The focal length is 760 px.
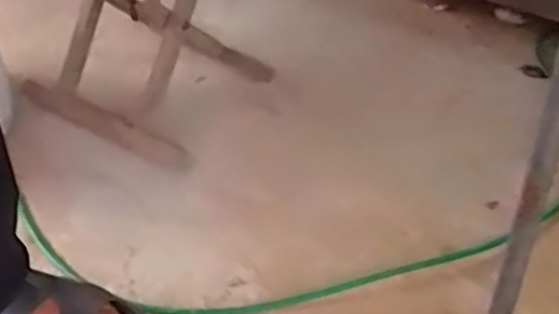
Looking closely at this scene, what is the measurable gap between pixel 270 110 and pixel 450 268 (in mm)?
369

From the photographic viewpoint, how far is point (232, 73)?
1.19 meters

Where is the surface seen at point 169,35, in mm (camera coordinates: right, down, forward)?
(-152, -169, 1047)

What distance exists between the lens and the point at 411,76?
1267 mm

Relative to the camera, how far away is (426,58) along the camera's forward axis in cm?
127.7

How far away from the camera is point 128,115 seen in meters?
1.10

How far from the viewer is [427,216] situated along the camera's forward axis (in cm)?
101.5

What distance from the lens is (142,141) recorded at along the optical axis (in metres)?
1.08

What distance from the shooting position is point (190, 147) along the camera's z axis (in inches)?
42.61

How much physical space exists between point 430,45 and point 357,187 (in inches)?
13.73

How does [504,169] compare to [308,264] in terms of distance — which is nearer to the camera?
[308,264]

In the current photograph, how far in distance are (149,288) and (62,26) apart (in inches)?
22.39

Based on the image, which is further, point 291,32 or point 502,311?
point 291,32

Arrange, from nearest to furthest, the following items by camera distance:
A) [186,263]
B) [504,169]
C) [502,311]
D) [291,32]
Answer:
[502,311]
[186,263]
[504,169]
[291,32]

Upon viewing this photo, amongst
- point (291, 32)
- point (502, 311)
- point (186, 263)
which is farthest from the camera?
point (291, 32)

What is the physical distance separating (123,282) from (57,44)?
1.771 feet

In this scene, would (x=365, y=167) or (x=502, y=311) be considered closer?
(x=502, y=311)

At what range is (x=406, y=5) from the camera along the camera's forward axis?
133.8cm

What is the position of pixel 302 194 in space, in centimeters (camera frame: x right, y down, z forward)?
(3.0, 5.1, 105.0)

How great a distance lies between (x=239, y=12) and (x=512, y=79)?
1.588 feet

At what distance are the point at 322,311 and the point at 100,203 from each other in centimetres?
32.2

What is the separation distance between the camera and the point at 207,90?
3.859 feet

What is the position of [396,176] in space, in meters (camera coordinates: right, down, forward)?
(0.160, 0.026, 1.096)
